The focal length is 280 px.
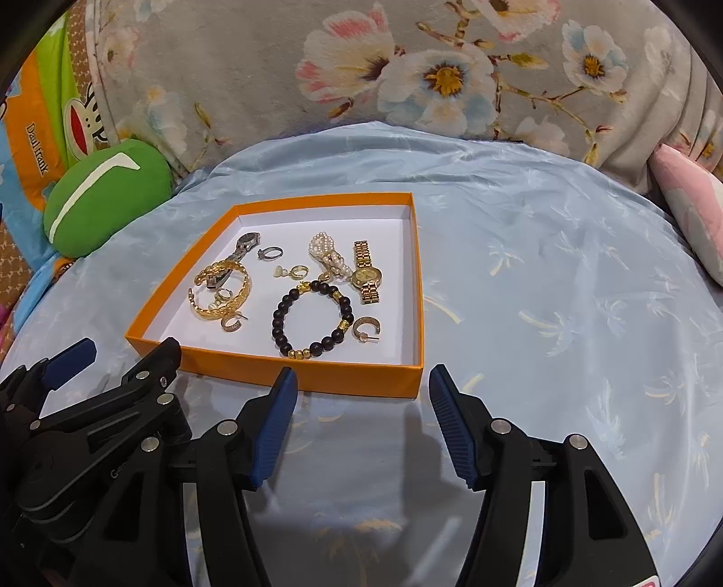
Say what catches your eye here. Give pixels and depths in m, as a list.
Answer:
- jewelry (312, 319): 0.194 m
- orange tray (331, 377): 0.136 m

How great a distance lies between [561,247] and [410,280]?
169 mm

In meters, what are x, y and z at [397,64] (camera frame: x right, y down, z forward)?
(0.059, -0.408, 0.344)

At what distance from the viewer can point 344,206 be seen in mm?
283

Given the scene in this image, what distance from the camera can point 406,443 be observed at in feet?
0.402

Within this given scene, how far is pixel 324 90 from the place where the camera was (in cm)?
39.4

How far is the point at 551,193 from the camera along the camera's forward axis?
0.310 meters

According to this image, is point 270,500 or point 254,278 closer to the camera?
point 270,500

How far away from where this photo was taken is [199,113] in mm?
406

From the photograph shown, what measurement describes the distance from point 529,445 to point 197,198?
1.787ft

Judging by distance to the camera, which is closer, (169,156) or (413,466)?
(413,466)

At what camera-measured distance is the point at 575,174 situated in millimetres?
353

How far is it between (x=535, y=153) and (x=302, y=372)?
539 mm

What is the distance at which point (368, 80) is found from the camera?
0.374 metres

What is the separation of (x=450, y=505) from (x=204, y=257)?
0.285 meters

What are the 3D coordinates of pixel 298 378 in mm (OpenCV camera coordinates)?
(-34, 39, 141)

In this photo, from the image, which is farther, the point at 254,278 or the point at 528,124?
the point at 528,124

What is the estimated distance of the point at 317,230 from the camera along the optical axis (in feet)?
0.948
